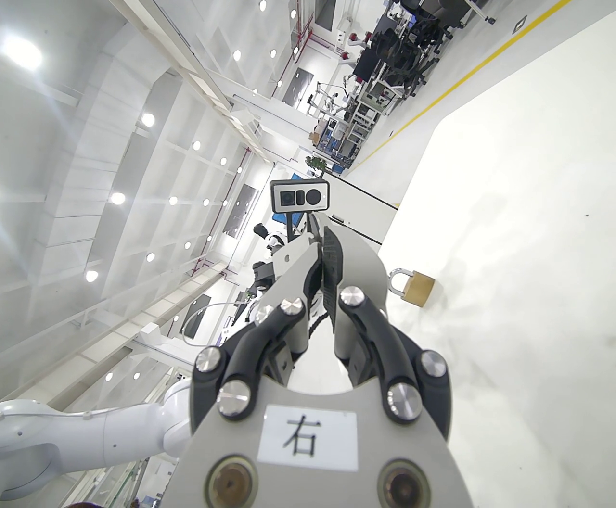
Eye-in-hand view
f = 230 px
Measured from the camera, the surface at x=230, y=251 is 578 cm away.
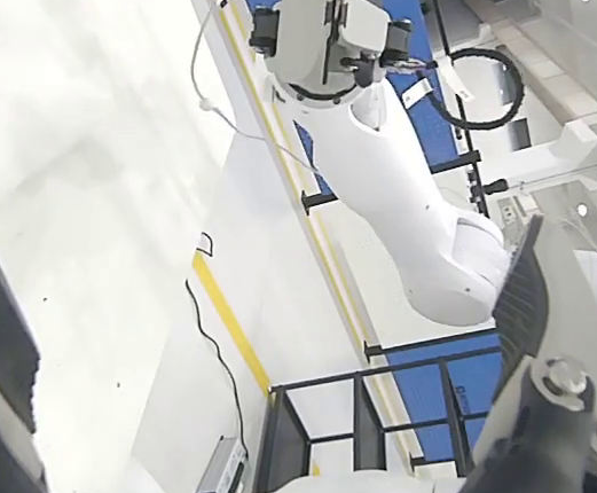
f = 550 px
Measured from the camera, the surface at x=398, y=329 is 424 cm away.
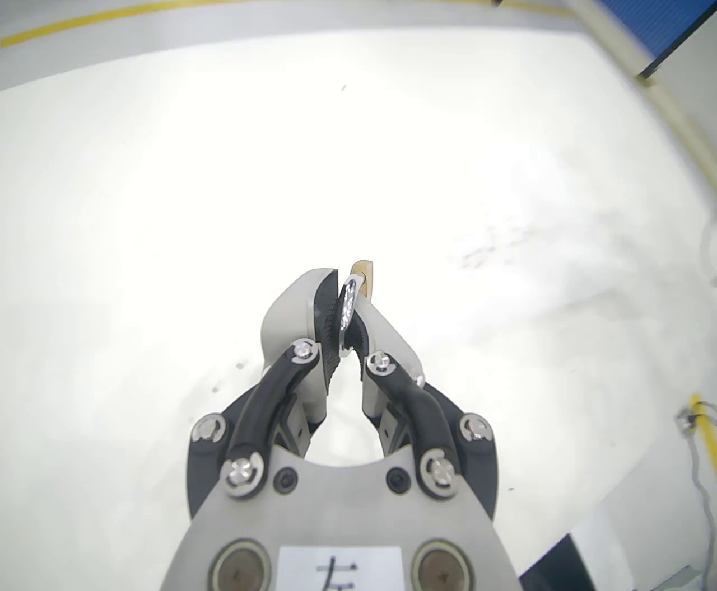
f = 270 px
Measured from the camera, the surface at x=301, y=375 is 8 cm away.
